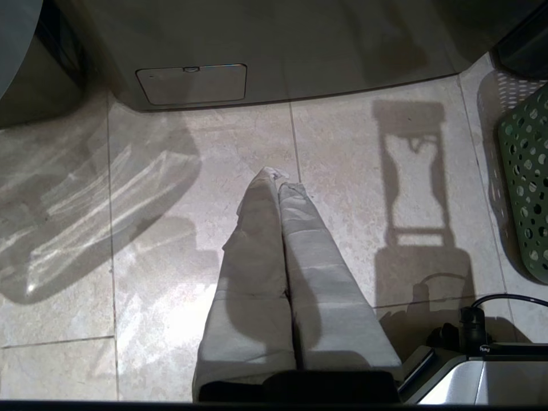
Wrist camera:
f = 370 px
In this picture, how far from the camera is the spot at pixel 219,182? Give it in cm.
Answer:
64.6cm.
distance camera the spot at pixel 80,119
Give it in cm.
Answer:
63.9cm.
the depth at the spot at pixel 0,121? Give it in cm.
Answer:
59.4cm.
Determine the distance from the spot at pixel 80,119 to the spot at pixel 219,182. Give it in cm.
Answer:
27.6cm.
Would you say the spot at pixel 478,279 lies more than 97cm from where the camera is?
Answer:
No.
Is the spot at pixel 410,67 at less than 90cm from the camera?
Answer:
Yes.
